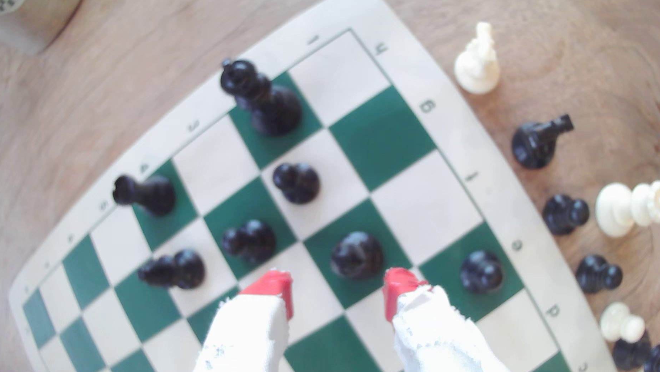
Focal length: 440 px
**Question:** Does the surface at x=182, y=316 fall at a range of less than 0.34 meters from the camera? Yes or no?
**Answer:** yes

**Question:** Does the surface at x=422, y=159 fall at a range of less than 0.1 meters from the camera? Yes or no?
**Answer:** no

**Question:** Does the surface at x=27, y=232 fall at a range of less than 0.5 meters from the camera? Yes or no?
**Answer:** yes

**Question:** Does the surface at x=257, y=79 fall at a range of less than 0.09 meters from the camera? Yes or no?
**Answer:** no

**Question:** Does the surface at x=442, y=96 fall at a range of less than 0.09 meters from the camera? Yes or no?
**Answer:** no

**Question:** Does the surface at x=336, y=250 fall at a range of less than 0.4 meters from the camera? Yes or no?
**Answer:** yes

